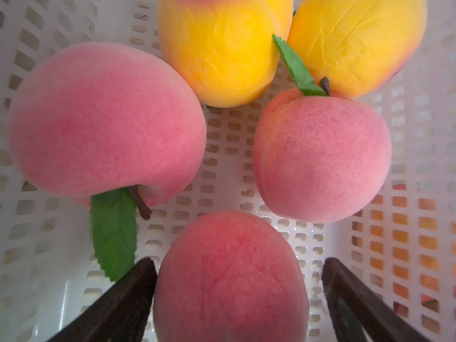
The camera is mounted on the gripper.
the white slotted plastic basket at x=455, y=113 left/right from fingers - 13.0 cm to the right
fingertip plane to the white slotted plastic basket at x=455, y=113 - 5.3 cm
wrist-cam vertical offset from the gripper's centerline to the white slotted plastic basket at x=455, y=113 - 5.9 cm up
